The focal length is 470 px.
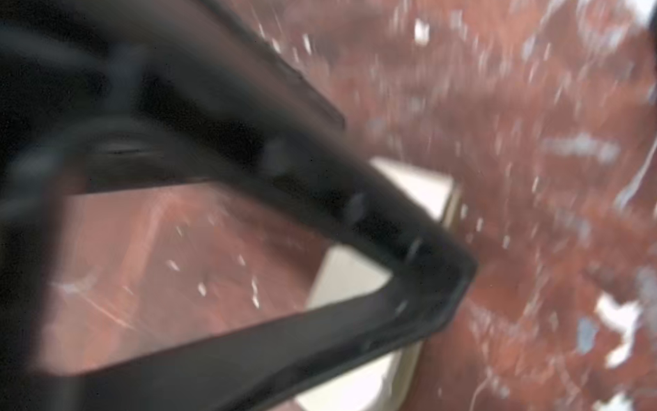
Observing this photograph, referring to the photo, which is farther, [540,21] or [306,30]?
[306,30]

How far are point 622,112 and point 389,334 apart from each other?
0.376 ft

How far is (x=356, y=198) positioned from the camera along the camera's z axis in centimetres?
5.7

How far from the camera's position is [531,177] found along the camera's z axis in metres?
0.141

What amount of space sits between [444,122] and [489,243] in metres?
0.041

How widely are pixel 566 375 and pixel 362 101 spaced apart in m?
0.102

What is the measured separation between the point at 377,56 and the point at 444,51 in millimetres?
24

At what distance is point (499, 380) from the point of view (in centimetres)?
12.5

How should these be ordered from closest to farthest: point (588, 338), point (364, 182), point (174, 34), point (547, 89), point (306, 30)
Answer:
point (174, 34) < point (364, 182) < point (588, 338) < point (547, 89) < point (306, 30)

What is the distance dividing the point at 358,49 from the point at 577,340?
11.5cm

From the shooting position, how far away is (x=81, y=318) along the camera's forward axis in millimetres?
163

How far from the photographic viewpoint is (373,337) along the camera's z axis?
73 millimetres

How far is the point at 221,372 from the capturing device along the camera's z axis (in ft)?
0.213

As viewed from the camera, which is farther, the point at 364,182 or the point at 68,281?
the point at 68,281

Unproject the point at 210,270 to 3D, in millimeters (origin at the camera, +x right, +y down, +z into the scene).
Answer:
(-38, 20, 158)

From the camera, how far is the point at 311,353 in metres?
0.068

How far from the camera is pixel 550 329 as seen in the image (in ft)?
0.414

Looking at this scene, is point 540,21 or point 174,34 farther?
point 540,21

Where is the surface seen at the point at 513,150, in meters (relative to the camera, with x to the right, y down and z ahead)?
(0.059, -0.016, 0.146)

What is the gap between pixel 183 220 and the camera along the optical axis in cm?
16.6

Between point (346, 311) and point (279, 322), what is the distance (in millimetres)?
11

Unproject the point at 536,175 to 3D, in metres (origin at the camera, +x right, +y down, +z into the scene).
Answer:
(0.065, -0.008, 0.141)

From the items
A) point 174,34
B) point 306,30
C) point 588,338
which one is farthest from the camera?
point 306,30
